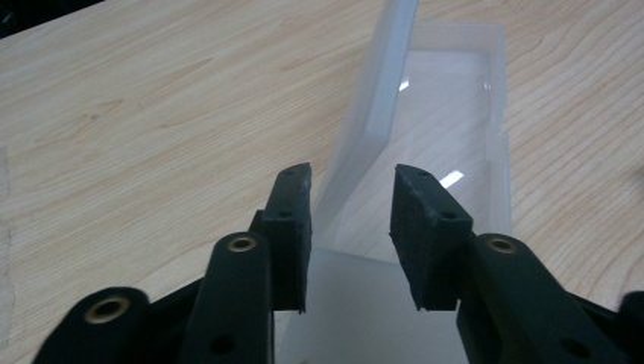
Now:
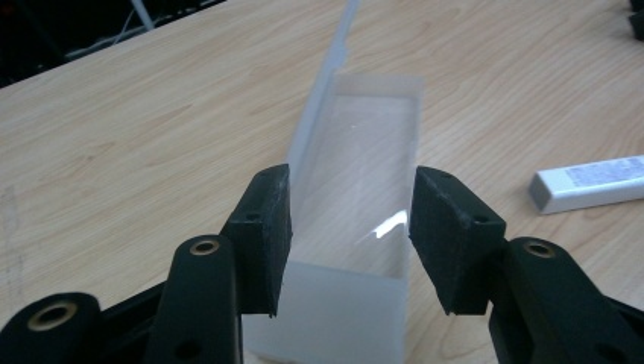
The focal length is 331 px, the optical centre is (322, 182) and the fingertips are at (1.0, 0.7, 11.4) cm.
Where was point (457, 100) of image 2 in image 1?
[543, 56]
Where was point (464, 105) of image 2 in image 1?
[552, 62]
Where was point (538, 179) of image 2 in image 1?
out of view
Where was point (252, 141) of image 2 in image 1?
[286, 101]
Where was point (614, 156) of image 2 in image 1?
out of view
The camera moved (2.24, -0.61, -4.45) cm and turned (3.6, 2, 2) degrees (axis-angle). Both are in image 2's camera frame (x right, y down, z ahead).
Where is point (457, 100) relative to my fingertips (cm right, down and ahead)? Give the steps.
In image 1: (543, 56)
Lens distortion: small
With the camera's turn undone = (543, 56) rotated by (-3.6, -2, -2) degrees = (518, 75)
Parallax in x = 518 − 457 = 61 px
Pixels from centre = 518 − 322 = 196 px
Depth = (focal length × move right − pixels from centre × move ahead) ÷ parallax = (331 × 2.24 − 196 × (-4.45)) ÷ 61 = (741.44 − (-872.2)) ÷ 61 = 1613.64 ÷ 61 = 26.5 cm
Right of the camera = (x − centre x) × depth ÷ focal length = (457 − 322) × 26.5 ÷ 331 = 10.8 cm
Down from the camera = (y − centre y) × depth ÷ focal length = (100 − 182) × 26.5 ÷ 331 = -6.6 cm
From the fingertips = (right, down, depth) − fingertips = (10.8, -6.6, 26.5) − (1.0, 0.7, 11.4) = (9.8, -7.3, 15.1) cm
Between the fingers? no
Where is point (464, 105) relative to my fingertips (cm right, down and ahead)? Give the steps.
In image 1: (552, 62)
Lens distortion: small
With the camera's turn undone = (552, 62) rotated by (-3.6, -2, -2) degrees = (527, 80)
Parallax in x = 527 − 464 = 63 px
Pixels from centre = 527 − 322 = 205 px
Depth = (focal length × move right − pixels from centre × move ahead) ÷ parallax = (331 × 2.24 − 205 × (-4.45)) ÷ 63 = (741.44 − (-912.25)) ÷ 63 = 1653.69 ÷ 63 = 26.2 cm
Right of the camera = (x − centre x) × depth ÷ focal length = (464 − 322) × 26.2 ÷ 331 = 11.2 cm
Down from the camera = (y − centre y) × depth ÷ focal length = (105 − 182) × 26.2 ÷ 331 = -6.1 cm
From the fingertips = (right, down, depth) − fingertips = (11.2, -6.1, 26.2) − (1.0, 0.7, 11.4) = (10.2, -6.8, 14.8) cm
Between the fingers? no
